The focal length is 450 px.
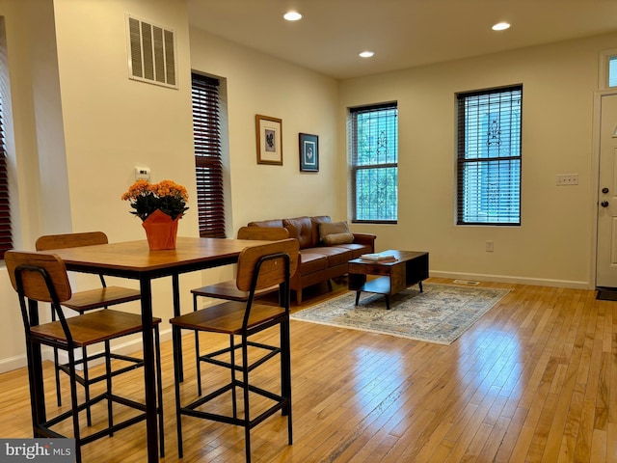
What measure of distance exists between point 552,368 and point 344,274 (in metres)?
2.54

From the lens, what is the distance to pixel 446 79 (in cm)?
563

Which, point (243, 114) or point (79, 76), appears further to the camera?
point (243, 114)

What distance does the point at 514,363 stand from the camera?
2.93m

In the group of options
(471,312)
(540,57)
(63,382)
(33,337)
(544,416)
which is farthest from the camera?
(540,57)

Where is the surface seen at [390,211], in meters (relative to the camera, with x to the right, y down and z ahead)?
(1.14, -0.27, 6.27)

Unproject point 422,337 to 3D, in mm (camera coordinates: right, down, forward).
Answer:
(878, 811, 3473)

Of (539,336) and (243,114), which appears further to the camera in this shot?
(243,114)

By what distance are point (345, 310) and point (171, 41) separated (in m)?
2.74

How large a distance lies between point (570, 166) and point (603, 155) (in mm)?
325

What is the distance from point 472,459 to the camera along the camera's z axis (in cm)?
189

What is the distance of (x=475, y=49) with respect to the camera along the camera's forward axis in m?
5.14

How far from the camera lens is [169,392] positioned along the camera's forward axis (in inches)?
102

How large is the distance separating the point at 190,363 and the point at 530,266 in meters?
4.11

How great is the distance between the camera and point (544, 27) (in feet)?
14.6

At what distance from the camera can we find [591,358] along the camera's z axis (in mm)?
2973

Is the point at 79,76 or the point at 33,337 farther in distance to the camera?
the point at 79,76

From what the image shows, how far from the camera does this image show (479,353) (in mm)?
3117

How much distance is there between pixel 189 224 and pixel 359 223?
334 cm

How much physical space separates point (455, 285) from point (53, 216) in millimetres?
4189

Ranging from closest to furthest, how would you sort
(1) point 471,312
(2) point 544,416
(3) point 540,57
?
1. (2) point 544,416
2. (1) point 471,312
3. (3) point 540,57

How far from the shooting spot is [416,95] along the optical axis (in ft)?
19.2

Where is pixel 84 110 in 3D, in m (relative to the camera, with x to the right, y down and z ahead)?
(-1.46, -0.79, 2.93)
